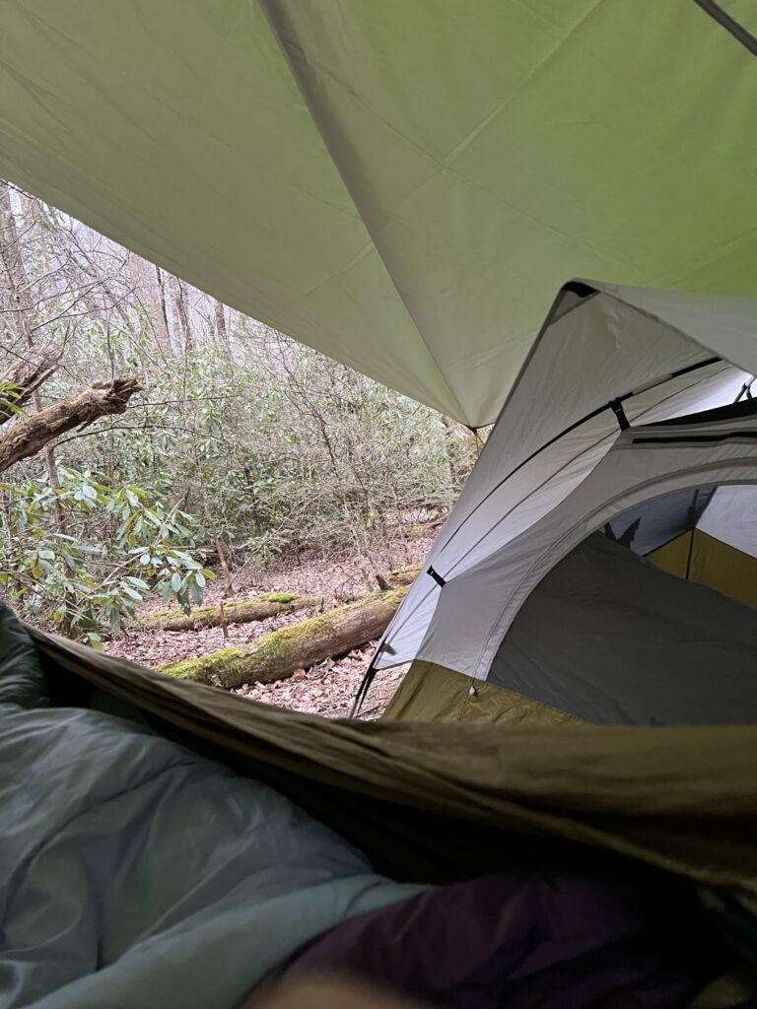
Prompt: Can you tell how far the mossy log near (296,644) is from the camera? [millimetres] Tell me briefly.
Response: From the lens, the mossy log near (296,644) is about 3946 millimetres away.

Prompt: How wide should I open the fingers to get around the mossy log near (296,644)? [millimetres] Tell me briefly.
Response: Side to side, the width of the mossy log near (296,644) is about 256 millimetres.

